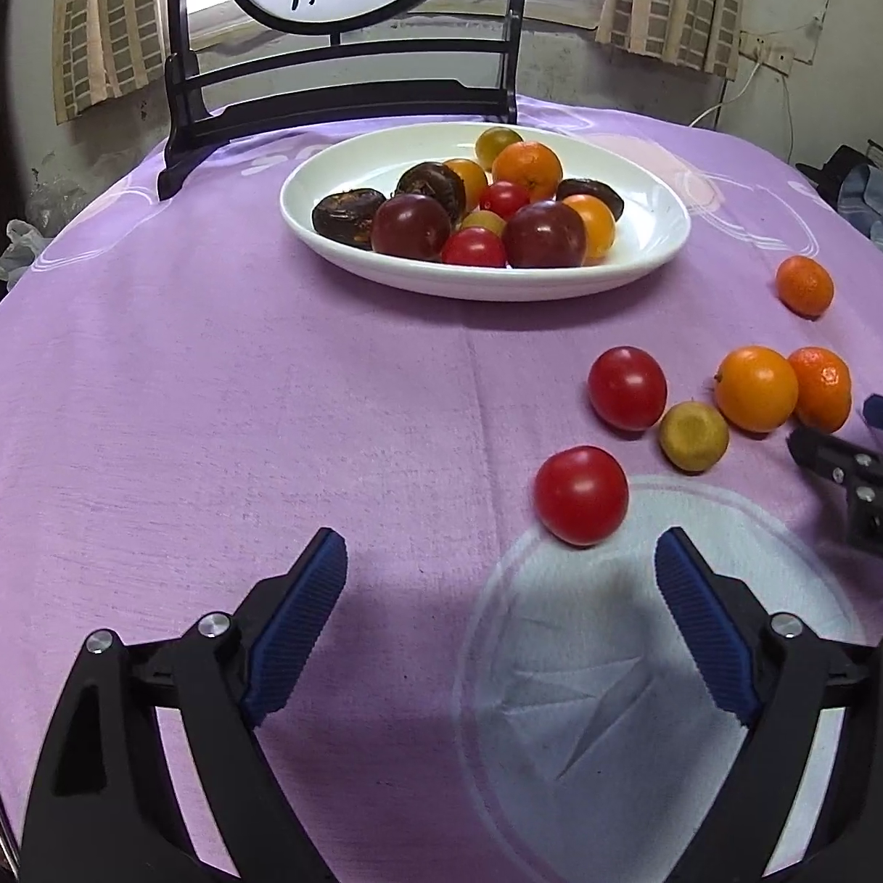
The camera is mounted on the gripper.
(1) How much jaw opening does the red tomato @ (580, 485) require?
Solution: 2.9 cm.
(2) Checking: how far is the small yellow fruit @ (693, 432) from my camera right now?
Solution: 15.1 cm.
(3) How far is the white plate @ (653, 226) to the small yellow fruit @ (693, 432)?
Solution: 17.3 cm.
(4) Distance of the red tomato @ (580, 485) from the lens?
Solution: 12.9 cm.
